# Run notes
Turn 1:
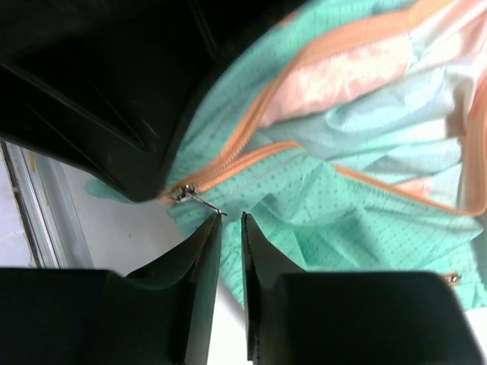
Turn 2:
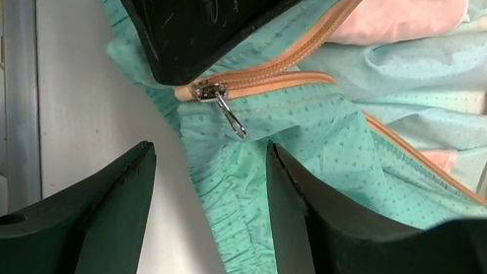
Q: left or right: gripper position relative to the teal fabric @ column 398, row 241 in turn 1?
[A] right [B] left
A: [B] left
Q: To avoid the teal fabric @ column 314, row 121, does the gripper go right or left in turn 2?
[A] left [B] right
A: [A] left
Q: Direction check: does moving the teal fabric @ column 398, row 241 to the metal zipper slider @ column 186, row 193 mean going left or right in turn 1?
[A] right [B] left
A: [B] left
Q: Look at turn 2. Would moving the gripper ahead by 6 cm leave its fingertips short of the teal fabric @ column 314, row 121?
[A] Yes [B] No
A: [B] No
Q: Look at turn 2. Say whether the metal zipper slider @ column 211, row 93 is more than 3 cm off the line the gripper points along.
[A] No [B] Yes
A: [A] No
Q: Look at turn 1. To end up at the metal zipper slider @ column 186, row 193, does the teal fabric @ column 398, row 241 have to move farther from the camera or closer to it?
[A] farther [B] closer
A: [B] closer
